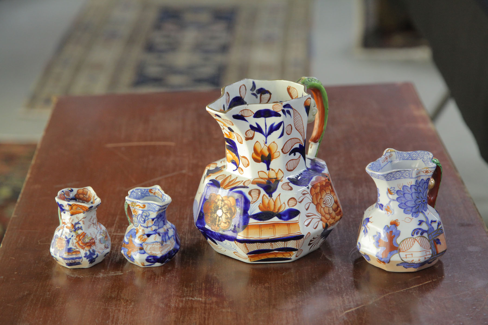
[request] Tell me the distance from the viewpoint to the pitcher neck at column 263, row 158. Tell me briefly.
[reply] Its depth is about 916 mm.
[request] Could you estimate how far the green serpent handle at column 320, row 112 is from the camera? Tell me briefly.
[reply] The camera is 986 mm from the green serpent handle at column 320, row 112.
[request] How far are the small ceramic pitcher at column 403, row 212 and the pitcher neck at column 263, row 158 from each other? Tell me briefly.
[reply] 168 mm or so.
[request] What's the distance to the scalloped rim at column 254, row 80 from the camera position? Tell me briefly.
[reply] 962 mm from the camera.
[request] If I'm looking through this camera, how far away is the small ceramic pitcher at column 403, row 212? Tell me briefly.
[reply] Roughly 905 mm.
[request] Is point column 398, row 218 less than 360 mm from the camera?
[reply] no
